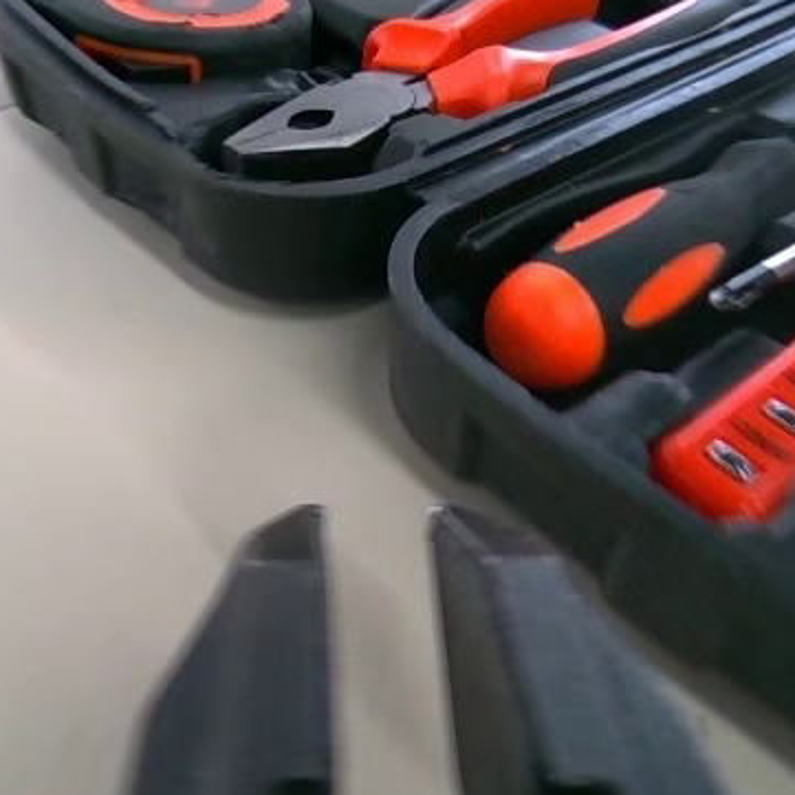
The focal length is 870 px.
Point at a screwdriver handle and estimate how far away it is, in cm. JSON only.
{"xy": [580, 307], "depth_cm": 14.2}
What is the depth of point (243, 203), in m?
0.160
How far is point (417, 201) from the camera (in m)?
0.157
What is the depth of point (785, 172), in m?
0.171
